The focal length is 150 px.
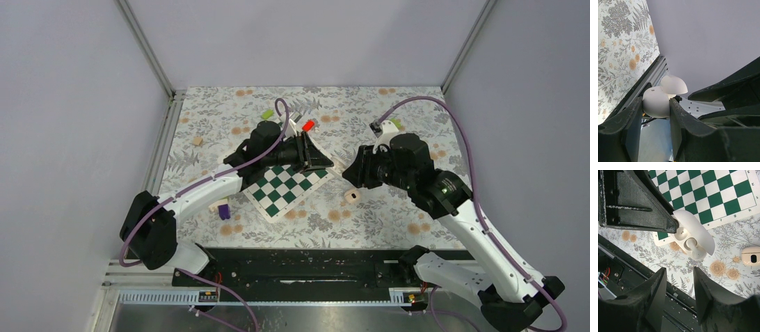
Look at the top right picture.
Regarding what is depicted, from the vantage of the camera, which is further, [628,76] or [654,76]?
[654,76]

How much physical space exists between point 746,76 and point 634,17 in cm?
45.0

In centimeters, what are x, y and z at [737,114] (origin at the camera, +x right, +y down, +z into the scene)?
(6.7, 3.9, 17.9)

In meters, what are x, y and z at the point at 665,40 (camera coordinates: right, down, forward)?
(-0.065, -0.199, 0.707)

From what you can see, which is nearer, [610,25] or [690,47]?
[610,25]

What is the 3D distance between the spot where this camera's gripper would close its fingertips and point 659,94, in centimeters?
1.5

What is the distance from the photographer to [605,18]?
374 mm

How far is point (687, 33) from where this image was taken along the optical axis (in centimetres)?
66.6

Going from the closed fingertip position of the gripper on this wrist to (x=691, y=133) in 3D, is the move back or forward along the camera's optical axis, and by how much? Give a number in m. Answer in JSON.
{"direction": "back", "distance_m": 0.089}

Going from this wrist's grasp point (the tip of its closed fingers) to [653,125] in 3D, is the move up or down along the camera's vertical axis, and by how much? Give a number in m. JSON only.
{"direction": "down", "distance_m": 0.179}

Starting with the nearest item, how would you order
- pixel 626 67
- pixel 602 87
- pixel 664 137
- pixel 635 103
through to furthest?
pixel 635 103 → pixel 602 87 → pixel 626 67 → pixel 664 137

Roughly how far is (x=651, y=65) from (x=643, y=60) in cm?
7.8

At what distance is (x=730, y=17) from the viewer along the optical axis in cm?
59.4

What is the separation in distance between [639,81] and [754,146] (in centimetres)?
53.2

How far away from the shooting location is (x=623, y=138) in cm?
6.1

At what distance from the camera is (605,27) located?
375mm

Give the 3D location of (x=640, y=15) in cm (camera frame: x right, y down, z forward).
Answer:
(-14.8, -25.1, 54.3)

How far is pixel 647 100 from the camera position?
0.133 meters

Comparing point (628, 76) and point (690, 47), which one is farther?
point (690, 47)

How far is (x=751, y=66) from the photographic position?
20.7 centimetres

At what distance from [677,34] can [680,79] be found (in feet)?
1.876

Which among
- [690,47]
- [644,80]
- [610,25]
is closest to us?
[610,25]

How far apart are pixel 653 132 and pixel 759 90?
533mm

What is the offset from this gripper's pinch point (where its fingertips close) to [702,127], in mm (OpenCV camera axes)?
(36, 4, -70)

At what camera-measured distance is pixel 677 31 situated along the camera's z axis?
67.1 cm

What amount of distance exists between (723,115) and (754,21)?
535 millimetres

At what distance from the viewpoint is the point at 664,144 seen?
0.761 metres
